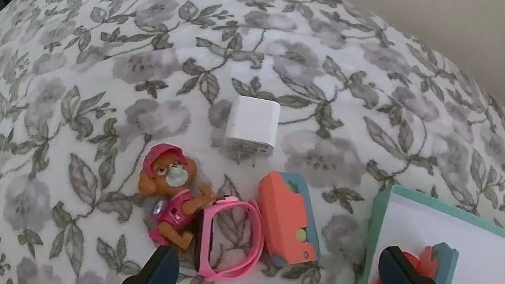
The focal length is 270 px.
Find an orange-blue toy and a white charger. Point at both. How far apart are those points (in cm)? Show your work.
Orange-blue toy: pixel (289, 221), depth ≈ 18.9 cm
White charger: pixel (252, 129), depth ≈ 20.9 cm
Gap across the image ≈ 7.4 cm
Depth gap = 20.9 - 18.9 = 2.0 cm
Distance = √(gap across the image² + depth gap²) = √(7.4² + 2.0²) = 7.7 cm
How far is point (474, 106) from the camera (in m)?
0.316
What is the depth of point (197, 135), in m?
0.227
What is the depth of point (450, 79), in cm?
32.7
